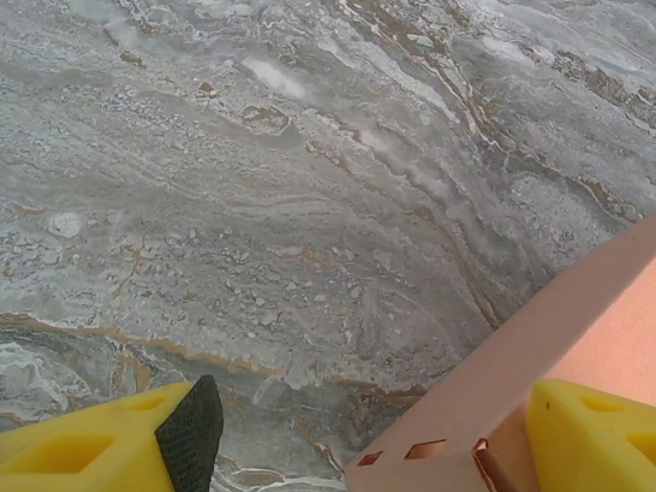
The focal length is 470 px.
Prompt: How far away from the fingertips is the salmon-orange thin-cardboard paper box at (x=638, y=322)?
Response: 2.6 inches

